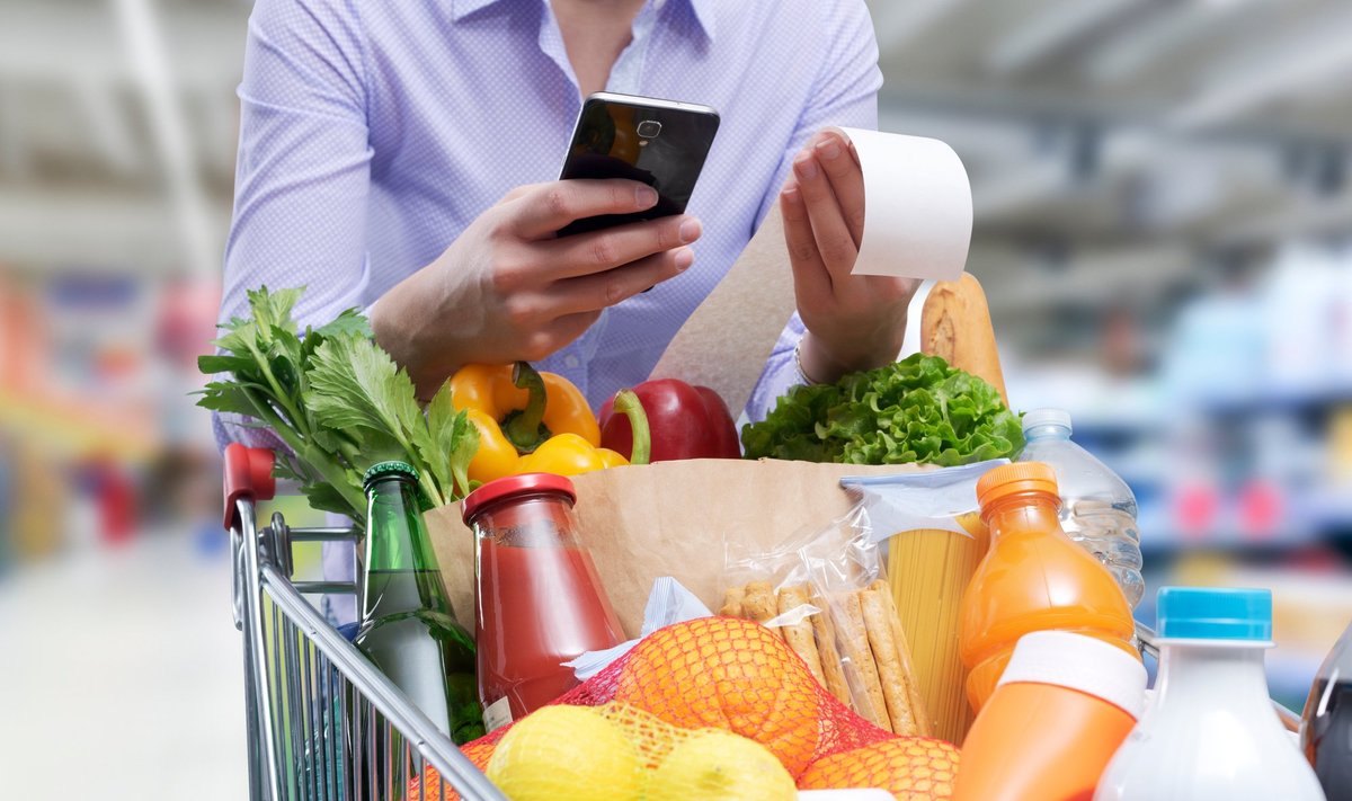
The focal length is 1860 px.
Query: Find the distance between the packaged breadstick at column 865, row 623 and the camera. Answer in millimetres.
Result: Its depth is about 925 mm.
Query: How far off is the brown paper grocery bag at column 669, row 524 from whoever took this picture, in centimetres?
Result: It's 97.2 cm away.
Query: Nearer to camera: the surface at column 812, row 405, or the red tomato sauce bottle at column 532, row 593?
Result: The red tomato sauce bottle at column 532, row 593, it seems.
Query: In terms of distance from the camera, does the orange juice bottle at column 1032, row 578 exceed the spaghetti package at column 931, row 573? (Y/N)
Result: N
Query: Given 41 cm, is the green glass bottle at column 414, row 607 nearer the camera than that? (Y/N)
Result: N
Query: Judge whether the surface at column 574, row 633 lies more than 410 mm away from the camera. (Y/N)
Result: Y
